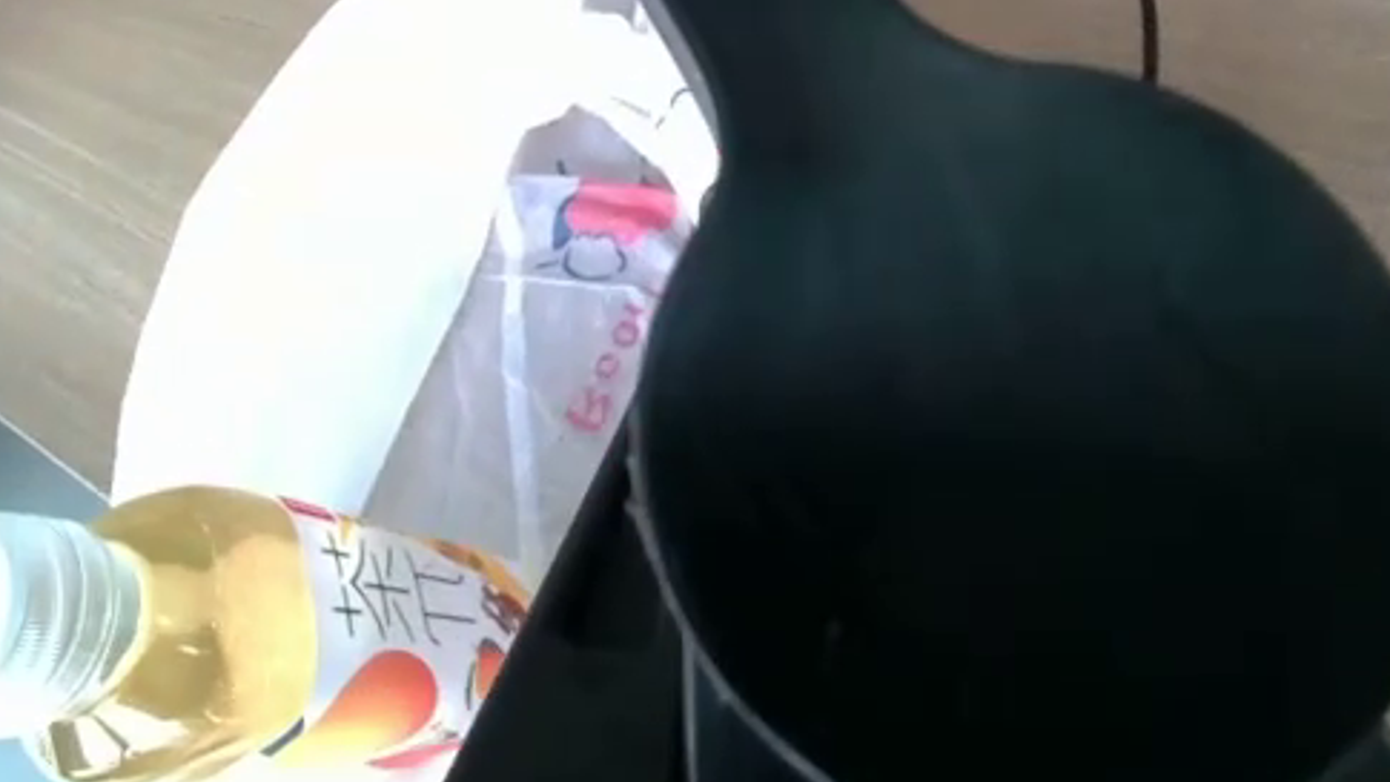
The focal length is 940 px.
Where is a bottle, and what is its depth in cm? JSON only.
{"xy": [202, 631], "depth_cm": 19.5}
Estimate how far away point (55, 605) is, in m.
0.169
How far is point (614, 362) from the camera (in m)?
0.353
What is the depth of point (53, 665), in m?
0.168
